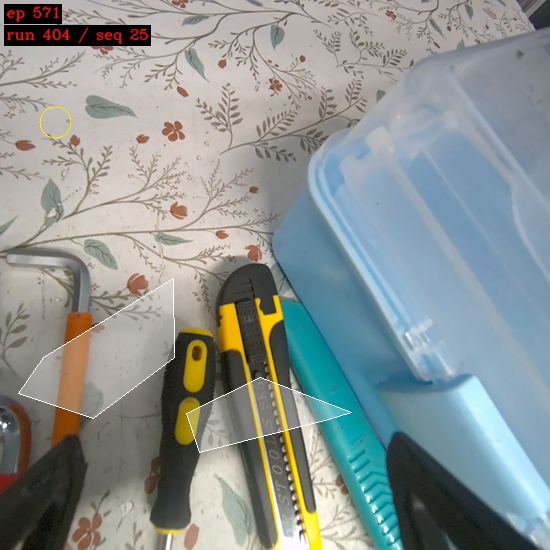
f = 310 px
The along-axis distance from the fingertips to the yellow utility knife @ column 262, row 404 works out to 2.3 inches.
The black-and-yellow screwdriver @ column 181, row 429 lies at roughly 5.7 inches from the camera.
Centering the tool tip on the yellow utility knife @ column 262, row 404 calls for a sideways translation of 0.7 inches right.
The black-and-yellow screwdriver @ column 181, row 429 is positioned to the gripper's left.
